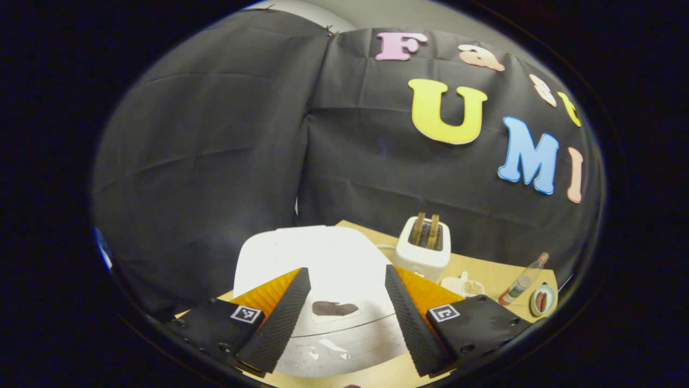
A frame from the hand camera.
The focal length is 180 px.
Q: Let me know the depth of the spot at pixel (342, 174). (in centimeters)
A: around 70.1 centimeters
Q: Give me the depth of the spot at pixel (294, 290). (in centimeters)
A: around 10.4 centimeters
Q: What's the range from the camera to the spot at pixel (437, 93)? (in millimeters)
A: around 440 millimeters
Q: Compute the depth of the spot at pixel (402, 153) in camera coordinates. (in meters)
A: around 0.565 meters
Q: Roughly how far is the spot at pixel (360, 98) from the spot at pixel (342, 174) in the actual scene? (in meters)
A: around 0.369 meters
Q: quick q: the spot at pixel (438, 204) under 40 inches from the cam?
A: yep
